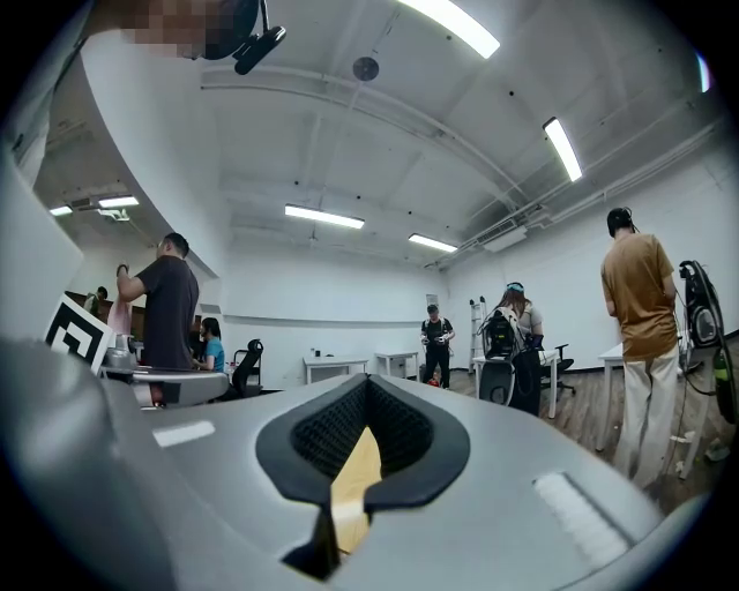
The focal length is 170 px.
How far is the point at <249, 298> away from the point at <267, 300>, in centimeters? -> I'd say 73.6 cm.
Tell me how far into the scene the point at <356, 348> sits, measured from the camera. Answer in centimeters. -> Close to 758.5 cm.
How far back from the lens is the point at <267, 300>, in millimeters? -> Close to 6621 mm.
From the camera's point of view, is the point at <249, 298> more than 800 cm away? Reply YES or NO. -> NO
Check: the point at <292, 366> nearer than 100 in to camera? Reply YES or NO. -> NO
